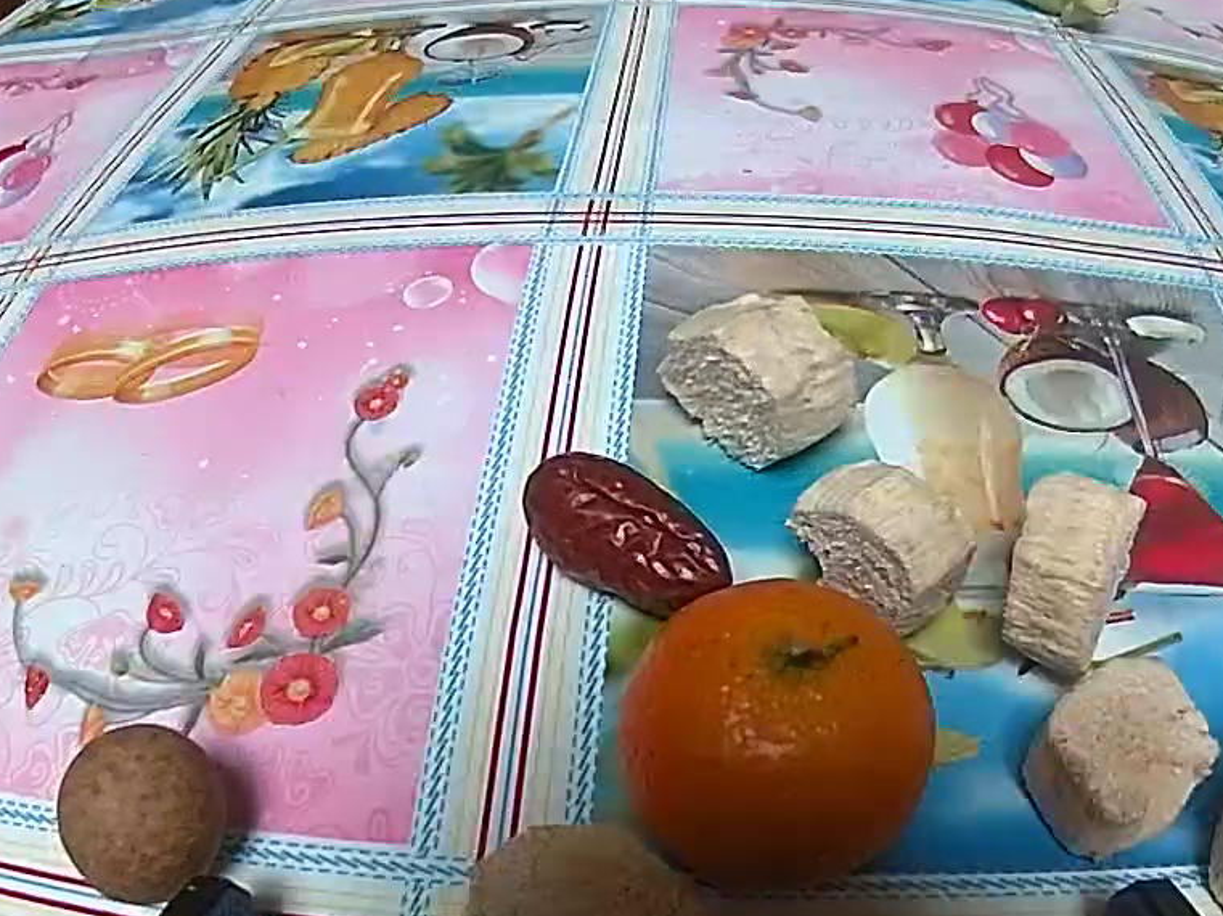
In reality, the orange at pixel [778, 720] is 0.034 meters wide.
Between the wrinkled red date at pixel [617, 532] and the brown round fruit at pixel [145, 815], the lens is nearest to the brown round fruit.
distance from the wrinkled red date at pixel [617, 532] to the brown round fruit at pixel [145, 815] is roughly 0.072 meters
